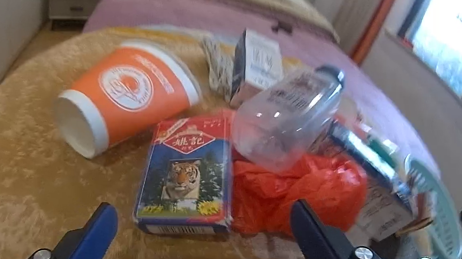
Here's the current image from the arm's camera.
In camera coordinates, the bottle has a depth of 6.6 inches.
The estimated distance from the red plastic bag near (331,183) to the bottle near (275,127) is 2.2 inches.
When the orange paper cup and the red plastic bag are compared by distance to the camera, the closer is the red plastic bag.
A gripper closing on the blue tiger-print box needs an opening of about 2.3 inches.
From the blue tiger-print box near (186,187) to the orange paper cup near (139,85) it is 3.5 inches.
